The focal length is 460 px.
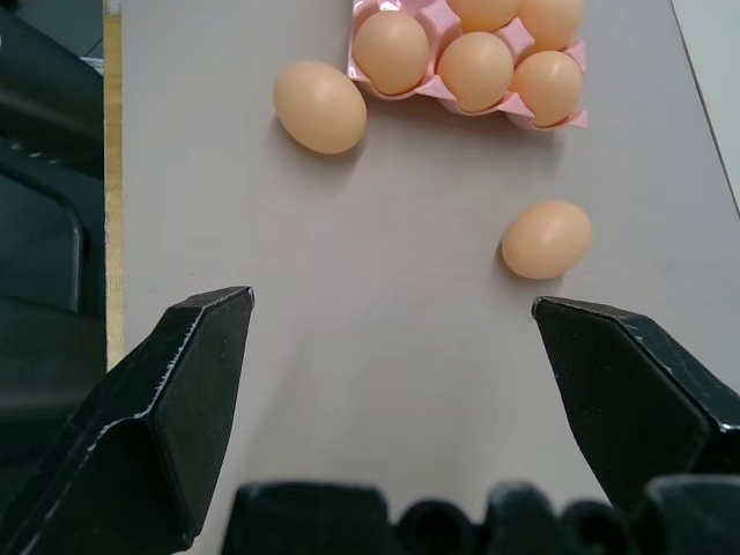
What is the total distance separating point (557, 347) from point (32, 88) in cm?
44.8

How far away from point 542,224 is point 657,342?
16.2 centimetres

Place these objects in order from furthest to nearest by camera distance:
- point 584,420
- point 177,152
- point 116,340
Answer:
point 177,152 > point 116,340 > point 584,420

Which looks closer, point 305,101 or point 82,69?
point 305,101

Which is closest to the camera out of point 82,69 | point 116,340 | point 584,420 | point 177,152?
point 584,420

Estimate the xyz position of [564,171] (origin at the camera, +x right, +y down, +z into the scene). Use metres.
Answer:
(0.116, -0.061, 0.266)

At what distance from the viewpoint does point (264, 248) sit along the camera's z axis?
0.717ft

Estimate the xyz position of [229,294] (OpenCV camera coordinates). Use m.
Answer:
(-0.027, 0.003, 0.091)

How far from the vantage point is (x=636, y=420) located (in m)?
0.069

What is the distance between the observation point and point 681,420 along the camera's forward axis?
6.1cm

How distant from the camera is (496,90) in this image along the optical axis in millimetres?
231

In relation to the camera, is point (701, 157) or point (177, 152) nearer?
point (177, 152)

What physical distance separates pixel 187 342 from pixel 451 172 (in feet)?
0.685

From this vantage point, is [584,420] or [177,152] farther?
[177,152]

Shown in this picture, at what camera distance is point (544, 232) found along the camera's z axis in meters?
0.220

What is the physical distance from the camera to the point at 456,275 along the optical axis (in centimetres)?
23.3

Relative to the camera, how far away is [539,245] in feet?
0.719

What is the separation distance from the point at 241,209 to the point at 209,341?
158mm

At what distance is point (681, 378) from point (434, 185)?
195 mm

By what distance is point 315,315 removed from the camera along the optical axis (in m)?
0.213

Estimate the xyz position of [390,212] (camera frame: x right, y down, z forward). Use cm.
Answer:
(1.3, -3.3, 23.6)

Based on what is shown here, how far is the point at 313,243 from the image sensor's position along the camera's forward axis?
0.733 ft

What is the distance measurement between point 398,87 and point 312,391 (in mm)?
153
